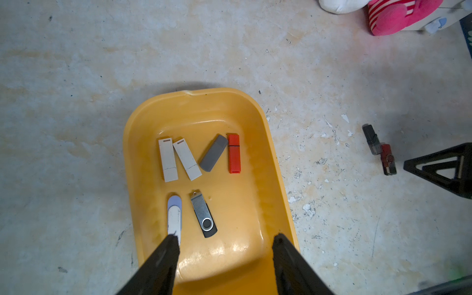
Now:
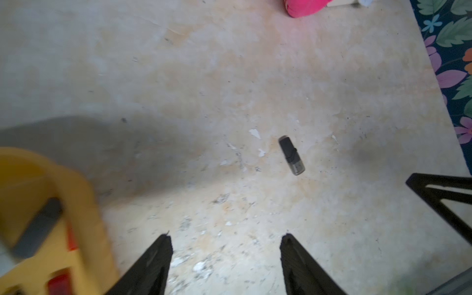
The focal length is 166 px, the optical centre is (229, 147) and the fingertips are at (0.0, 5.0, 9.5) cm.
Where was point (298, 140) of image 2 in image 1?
[376, 129]
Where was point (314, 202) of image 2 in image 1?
[387, 179]
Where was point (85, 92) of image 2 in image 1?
[236, 69]
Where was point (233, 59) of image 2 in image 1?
[331, 61]
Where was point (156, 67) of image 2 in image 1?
[280, 58]
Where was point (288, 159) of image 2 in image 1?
[369, 141]
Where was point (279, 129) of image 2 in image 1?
[362, 118]
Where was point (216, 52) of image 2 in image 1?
[319, 54]
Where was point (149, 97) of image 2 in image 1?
[275, 78]
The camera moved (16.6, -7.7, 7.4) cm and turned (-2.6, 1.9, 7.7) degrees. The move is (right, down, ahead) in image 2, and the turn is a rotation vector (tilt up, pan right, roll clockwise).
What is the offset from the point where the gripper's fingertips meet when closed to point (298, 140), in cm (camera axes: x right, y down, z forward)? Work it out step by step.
In image 1: (376, 129)
Lens distortion: small
Without the rotation = (376, 129) rotated by (2.6, -1.9, -7.7) degrees = (364, 103)
Parallax in x = 364 − 298 = 66 px
Pixels from centre = 364 − 229 = 135 px
Depth = (focal length × move right − pixels from centre × move ahead) ÷ parallax = (166 × 16.6 − 135 × 7.4) ÷ 66 = (2755.6 − 999) ÷ 66 = 1756.6 ÷ 66 = 26.6 cm
Right of the camera = (x − centre x) × depth ÷ focal length = (298 − 229) × 26.6 ÷ 166 = 11.1 cm
Down from the camera = (y − centre y) × depth ÷ focal length = (140 − 147) × 26.6 ÷ 166 = -1.1 cm
Offset = (right, down, depth) − fingertips = (11.1, -1.1, 26.6) − (0.0, 5.0, 9.5) = (11.1, -6.1, 17.1) cm
Between the fingers? no
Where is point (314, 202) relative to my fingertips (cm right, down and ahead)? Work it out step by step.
In image 1: (387, 179)
Lens distortion: small
Without the rotation = (387, 179) rotated by (2.6, -1.9, -7.7) degrees = (378, 150)
Parallax in x = 378 − 314 = 64 px
Pixels from centre = 378 − 229 = 149 px
Depth = (focal length × move right − pixels from centre × move ahead) ÷ parallax = (166 × 16.6 − 149 × 7.4) ÷ 64 = (2755.6 − 1102.6) ÷ 64 = 1653 ÷ 64 = 25.8 cm
Right of the camera ≈ 13.1 cm
Down from the camera ≈ 8.1 cm
Offset = (right, down, depth) − fingertips = (13.1, 8.1, 25.8) − (0.0, 5.0, 9.5) = (13.1, 3.1, 16.3) cm
Between the fingers? no
